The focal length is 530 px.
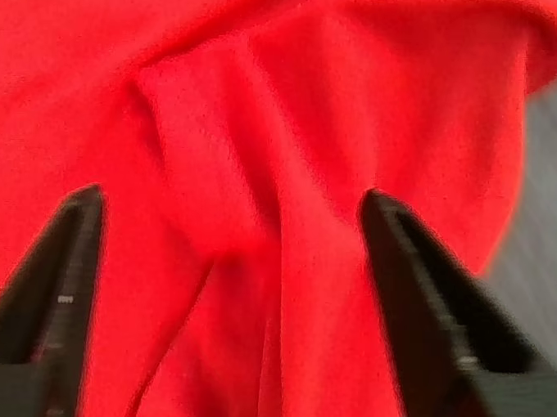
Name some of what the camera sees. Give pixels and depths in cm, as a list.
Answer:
- garment (187, 74): 17.1 cm

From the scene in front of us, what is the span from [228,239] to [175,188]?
0.024 metres

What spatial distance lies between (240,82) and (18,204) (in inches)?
3.35

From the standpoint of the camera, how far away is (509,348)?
0.080m

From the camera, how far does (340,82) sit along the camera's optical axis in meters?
0.173

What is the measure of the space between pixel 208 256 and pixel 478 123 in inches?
3.78

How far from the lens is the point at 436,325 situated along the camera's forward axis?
0.084 m

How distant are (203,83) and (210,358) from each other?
90 millimetres

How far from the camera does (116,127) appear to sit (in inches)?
6.86

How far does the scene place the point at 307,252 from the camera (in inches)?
5.88

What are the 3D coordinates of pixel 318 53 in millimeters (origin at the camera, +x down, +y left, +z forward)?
(-50, -12, 173)

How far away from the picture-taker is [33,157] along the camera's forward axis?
0.167 metres

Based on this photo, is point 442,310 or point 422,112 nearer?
point 442,310

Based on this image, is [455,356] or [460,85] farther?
[460,85]

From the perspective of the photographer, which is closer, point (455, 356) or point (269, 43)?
point (455, 356)

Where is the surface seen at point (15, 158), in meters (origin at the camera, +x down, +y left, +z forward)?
(-0.017, 0.088, 0.166)

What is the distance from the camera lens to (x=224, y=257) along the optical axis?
172mm

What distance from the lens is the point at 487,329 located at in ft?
0.270
